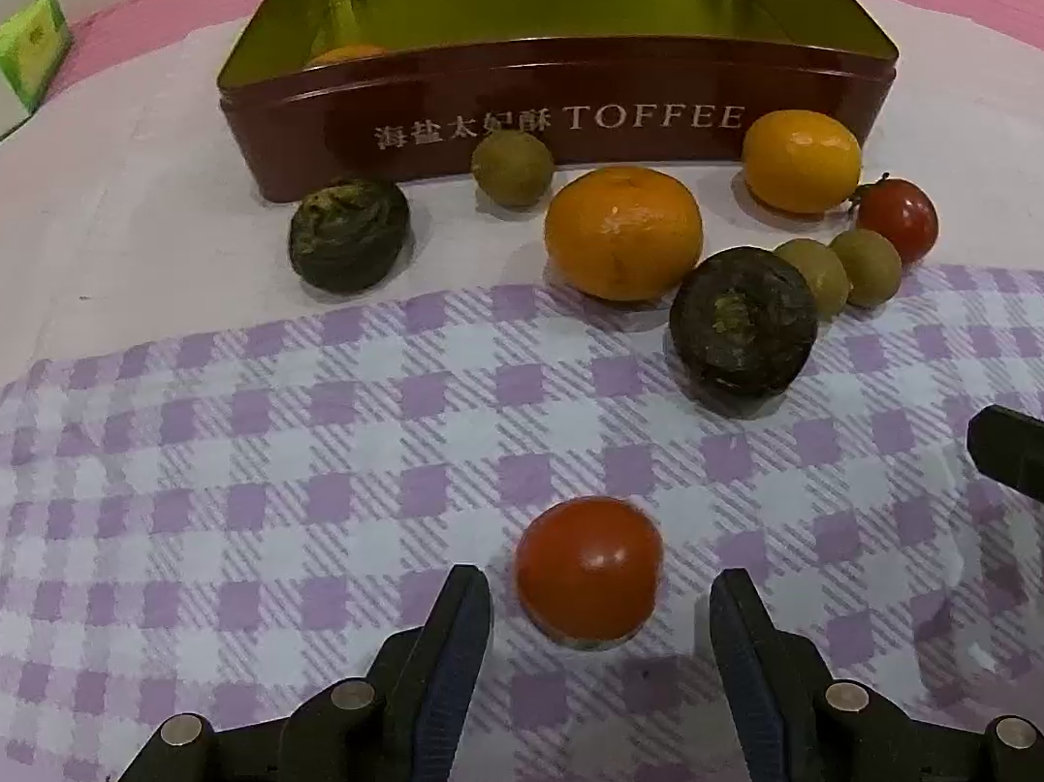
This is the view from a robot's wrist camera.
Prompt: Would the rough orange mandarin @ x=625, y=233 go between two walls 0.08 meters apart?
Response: yes

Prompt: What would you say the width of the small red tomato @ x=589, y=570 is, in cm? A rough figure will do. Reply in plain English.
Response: The span of the small red tomato @ x=589, y=570 from edge to edge is 3 centimeters.

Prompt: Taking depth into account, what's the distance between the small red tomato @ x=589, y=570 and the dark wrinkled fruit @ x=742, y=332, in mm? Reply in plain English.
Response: Measured in 3D, the distance from the small red tomato @ x=589, y=570 to the dark wrinkled fruit @ x=742, y=332 is 69 millimeters.

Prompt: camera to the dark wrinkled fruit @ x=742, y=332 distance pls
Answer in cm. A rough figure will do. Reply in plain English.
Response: From where the picture was taken, the dark wrinkled fruit @ x=742, y=332 is about 14 centimeters away.

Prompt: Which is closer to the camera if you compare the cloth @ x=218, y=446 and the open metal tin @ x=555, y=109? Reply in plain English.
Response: Between the cloth @ x=218, y=446 and the open metal tin @ x=555, y=109, the lens is nearest to the cloth.

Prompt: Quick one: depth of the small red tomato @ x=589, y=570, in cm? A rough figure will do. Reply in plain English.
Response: Measured from the camera, the small red tomato @ x=589, y=570 is 11 centimeters away.

